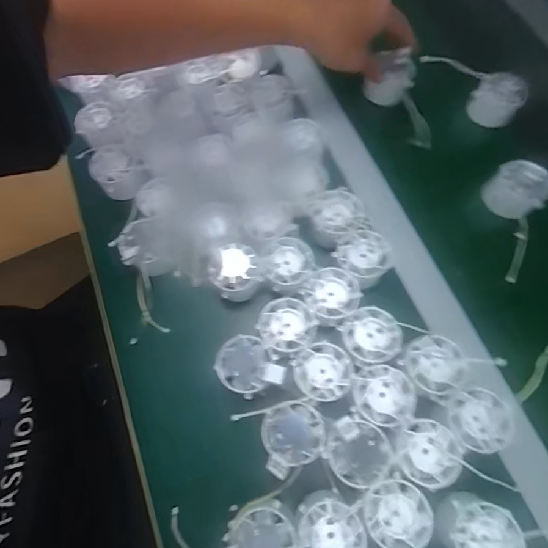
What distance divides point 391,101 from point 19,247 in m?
0.505

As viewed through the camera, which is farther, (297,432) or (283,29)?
(283,29)

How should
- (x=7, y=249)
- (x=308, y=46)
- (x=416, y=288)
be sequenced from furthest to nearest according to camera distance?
(x=416, y=288) → (x=7, y=249) → (x=308, y=46)

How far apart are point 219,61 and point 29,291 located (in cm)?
55.7

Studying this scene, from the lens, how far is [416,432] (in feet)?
0.978

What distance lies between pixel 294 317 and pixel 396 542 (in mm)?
188

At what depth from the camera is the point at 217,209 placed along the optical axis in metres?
0.375

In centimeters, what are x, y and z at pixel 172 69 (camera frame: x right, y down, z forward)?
(-12.0, -24.1, 43.2)

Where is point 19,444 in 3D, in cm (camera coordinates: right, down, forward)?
(-17.9, 12.0, 24.9)

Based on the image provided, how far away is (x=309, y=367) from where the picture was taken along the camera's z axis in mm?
321

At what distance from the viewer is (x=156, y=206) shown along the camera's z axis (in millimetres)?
379

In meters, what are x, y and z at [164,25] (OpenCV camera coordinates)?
(-0.089, -0.201, 0.296)

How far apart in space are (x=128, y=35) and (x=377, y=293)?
1.037ft

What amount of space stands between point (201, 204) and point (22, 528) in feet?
1.292

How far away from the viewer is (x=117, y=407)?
46.1 cm

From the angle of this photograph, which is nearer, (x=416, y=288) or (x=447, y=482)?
(x=447, y=482)

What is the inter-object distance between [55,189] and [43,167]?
0.111m

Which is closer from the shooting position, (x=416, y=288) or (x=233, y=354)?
(x=233, y=354)

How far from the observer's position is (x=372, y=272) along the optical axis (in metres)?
0.346

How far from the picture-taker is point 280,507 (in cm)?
28.6

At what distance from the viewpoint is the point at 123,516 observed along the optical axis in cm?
40.7

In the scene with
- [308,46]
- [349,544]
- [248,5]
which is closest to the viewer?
[349,544]

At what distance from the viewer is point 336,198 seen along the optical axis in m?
0.371
